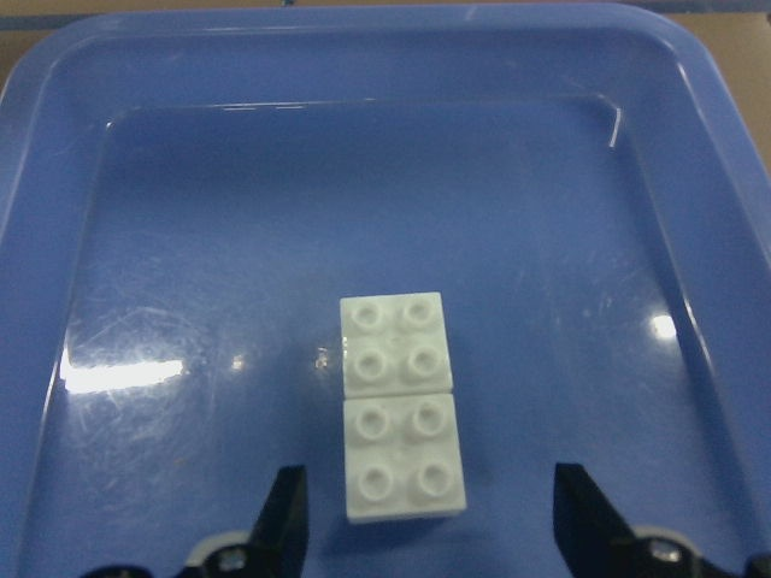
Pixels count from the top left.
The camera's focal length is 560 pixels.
- In this picture, how far from the camera is the block at pixel 402,450?
[A] 10.8 inches
[B] 6.0 inches
[C] 1.8 inches
[D] 3.3 inches
- B
- Would a 0.51 inches slot accommodate the block at pixel 402,450 widthwise?
[A] Yes
[B] No
- B
- What depth does the camera see the blue tray at?
[A] 4.1 inches
[B] 2.0 inches
[C] 8.7 inches
- C
